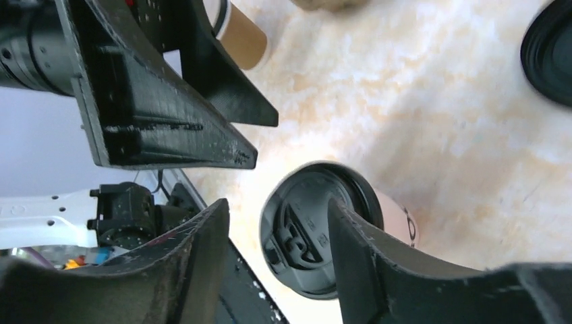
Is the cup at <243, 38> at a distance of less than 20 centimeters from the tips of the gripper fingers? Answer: No.
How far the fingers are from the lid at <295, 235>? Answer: Roughly 46 millimeters.
